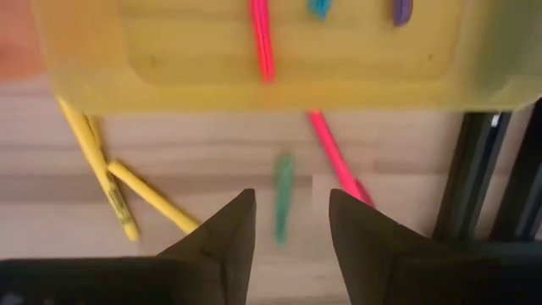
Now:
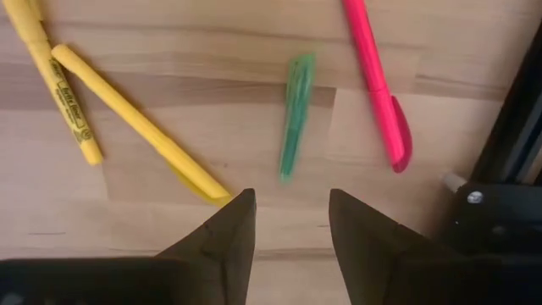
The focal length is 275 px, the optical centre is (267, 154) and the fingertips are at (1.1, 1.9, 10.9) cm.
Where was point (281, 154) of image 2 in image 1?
[274, 225]
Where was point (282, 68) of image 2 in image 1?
[271, 165]
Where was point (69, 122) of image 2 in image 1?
[117, 212]
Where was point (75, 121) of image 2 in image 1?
[121, 211]
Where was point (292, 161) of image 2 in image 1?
[283, 228]
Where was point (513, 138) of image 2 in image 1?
[460, 193]
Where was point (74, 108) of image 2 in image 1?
[120, 202]
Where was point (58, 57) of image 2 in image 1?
[111, 169]
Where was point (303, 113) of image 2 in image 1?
[289, 194]
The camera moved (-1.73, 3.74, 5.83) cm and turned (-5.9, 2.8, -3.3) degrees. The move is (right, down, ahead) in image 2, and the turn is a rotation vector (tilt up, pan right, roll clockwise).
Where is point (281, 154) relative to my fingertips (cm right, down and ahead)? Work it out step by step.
In image 1: (274, 225)
Lens distortion: small
Corrected for the turn = (274, 225) rotated by (5.9, -2.8, 3.3) degrees = (257, 195)
Disparity in y = 195 - 154 = 41 px
Pixels from centre = 195 - 154 = 41 px
Depth = (focal length × move down - pixels from centre × move ahead) / disparity = (275 × 3.74 - 41 × 5.83) / 41 = (1028.5 - 239.03) / 41 = 789.47 / 41 = 19.3 cm
Right of the camera = (x - centre x) × depth / focal length = (281 - 267) × 19.3 / 275 = 1.0 cm
Down from the camera = (y - centre y) × depth / focal length = (154 - 154) × 19.3 / 275 = 0.0 cm
Offset = (right, down, depth) - fingertips = (1.0, 0.0, 19.3) - (1.1, 1.9, 10.9) = (-0.1, -1.9, 8.4) cm
Would the fingertips close on that exact spot? no
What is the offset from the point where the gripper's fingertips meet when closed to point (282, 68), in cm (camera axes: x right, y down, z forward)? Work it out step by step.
In image 1: (271, 165)
Lens distortion: small
Corrected for the turn = (271, 165) rotated by (5.9, -2.8, 3.3) degrees = (258, 136)
Disparity in y = 136 - 68 = 68 px
Pixels from centre = 136 - 154 = -18 px
Depth = (focal length × move down - pixels from centre × move ahead) / disparity = (275 × 3.74 - (-18) × 5.83) / 68 = (1028.5 - (-104.94)) / 68 = 1133.44 / 68 = 16.7 cm
Right of the camera = (x - centre x) × depth / focal length = (282 - 267) × 16.7 / 275 = 0.9 cm
Down from the camera = (y - centre y) × depth / focal length = (68 - 154) × 16.7 / 275 = -5.2 cm
Offset = (right, down, depth) - fingertips = (0.9, -5.2, 16.7) - (1.1, 1.9, 10.9) = (-0.2, -7.1, 5.8) cm
Would the fingertips close on that exact spot? no
